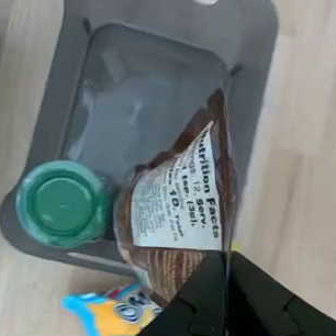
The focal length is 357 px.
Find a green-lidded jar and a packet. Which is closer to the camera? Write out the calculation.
Green-lidded jar: at (60, 203), depth ≈ 17.7 cm
Packet: at (183, 203), depth ≈ 11.9 cm
Depths: 11.9 < 17.7
Closer to the camera: packet
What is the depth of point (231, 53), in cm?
28.8
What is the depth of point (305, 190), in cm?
31.8
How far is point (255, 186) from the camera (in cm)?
31.1
